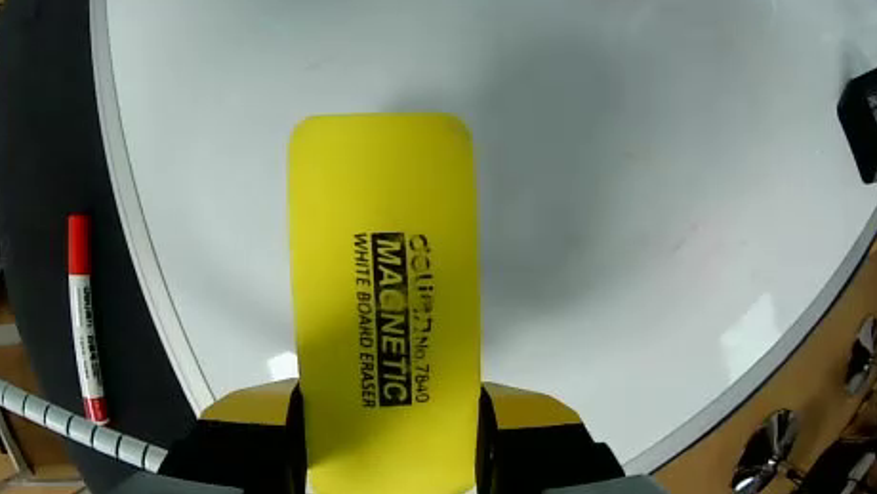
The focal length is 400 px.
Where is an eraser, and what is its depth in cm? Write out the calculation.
Pixel: (382, 222)
Edges: (293, 312), (478, 304)
Apparent size = √((478 - 293)² + (312 - 304)²) = 185 px
Physical size ≈ 4.4 cm
Depth = focal length · physical size / apparent size = 400 · 4.4 / 185 = 9.5 cm
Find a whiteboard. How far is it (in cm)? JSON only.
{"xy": [534, 31], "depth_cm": 18.1}
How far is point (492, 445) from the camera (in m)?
0.074
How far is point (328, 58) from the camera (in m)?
0.189
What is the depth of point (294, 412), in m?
0.083
